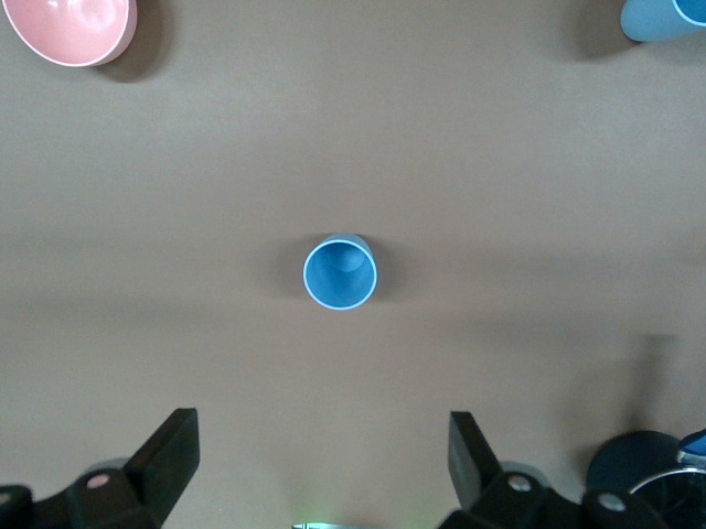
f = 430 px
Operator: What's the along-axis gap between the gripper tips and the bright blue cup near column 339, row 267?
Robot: Approximately 40.1 centimetres.
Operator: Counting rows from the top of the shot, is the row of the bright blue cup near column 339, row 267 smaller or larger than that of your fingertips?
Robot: Smaller.
